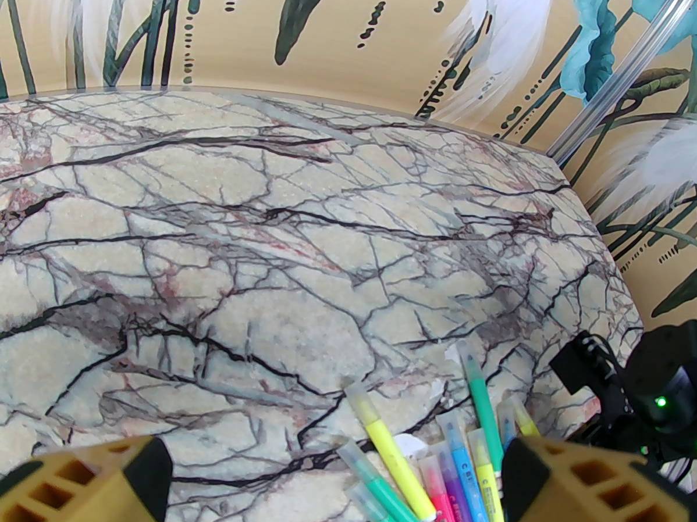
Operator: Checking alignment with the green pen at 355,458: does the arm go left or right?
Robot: right
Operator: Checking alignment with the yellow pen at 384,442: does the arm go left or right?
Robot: right
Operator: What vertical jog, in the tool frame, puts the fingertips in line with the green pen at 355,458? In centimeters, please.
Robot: down 16.1 centimeters
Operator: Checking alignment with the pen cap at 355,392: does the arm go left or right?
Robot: right
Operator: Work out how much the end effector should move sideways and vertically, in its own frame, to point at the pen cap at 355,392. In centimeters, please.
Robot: right 2.6 centimeters, then down 13.9 centimeters
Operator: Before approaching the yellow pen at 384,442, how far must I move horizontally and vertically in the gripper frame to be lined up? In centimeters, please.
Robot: right 4.6 centimeters, then down 15.9 centimeters
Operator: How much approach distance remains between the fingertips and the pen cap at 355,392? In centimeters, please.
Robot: around 16.2 centimeters
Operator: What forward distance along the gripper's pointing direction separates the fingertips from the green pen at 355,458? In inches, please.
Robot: around 4.4 inches
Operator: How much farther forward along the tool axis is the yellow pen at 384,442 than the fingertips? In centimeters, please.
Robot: around 12.4 centimeters
